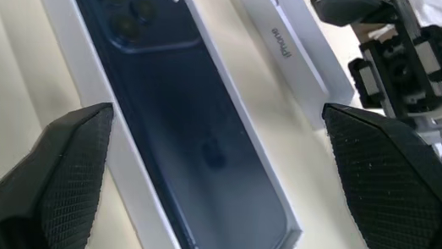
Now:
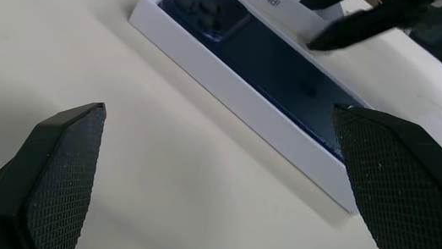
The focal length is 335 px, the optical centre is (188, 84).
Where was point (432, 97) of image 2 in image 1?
hidden
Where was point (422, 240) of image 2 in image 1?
on the gripper
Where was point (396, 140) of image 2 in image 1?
on the gripper
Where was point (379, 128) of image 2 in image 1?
on the gripper
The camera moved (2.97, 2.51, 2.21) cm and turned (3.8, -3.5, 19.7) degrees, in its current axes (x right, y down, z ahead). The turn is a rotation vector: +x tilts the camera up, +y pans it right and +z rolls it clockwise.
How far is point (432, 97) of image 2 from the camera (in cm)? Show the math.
Match in image 1: hidden, so can't triangulate
Depth ≈ 40.6 cm
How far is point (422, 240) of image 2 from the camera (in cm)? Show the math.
Match in image 1: it moves with the camera, so can't triangulate
Depth ≈ 6.2 cm
